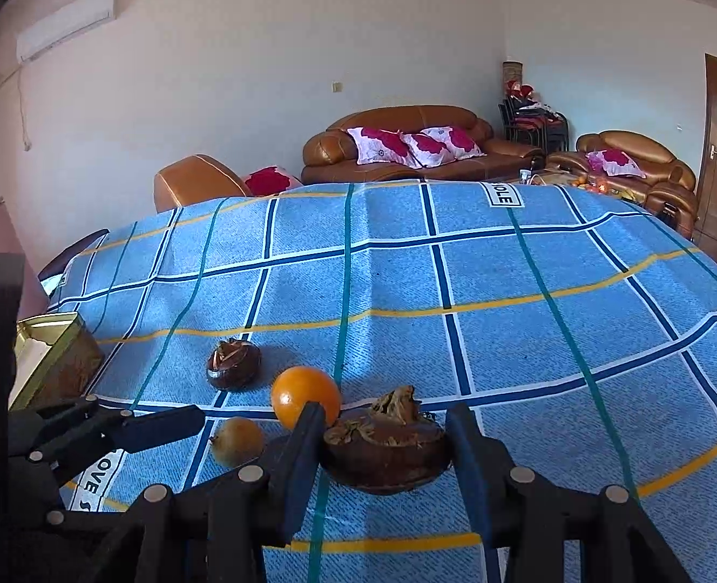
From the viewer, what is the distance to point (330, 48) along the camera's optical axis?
226.0cm

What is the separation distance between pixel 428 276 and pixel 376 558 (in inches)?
7.97

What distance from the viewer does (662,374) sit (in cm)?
13.3

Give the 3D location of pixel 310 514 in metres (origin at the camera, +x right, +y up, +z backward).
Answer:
(-0.024, -0.101, -0.127)

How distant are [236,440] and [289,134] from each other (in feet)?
8.912

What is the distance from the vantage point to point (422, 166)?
2.262 meters

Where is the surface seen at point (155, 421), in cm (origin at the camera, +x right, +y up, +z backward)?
(-10.6, -6.3, -13.8)

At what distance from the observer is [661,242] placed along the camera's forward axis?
0.200 meters

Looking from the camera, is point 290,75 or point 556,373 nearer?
point 556,373

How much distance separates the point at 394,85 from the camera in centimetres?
270.9

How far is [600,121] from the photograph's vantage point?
259.9 cm

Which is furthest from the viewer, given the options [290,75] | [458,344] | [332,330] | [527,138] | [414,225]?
[527,138]

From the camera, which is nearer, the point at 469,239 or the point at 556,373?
the point at 556,373

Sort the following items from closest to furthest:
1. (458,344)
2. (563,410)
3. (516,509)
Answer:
(516,509), (563,410), (458,344)

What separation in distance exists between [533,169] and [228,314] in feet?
10.541

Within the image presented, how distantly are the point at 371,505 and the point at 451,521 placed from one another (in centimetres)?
3.7

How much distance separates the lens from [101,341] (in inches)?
10.94

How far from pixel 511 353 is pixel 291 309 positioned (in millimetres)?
167

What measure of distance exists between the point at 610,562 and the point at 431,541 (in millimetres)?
93

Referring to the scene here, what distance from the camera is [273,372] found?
0.689ft

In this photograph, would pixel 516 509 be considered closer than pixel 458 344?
Yes

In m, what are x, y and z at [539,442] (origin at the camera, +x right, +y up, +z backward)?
(0.091, -0.076, -0.137)

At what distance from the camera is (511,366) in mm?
182
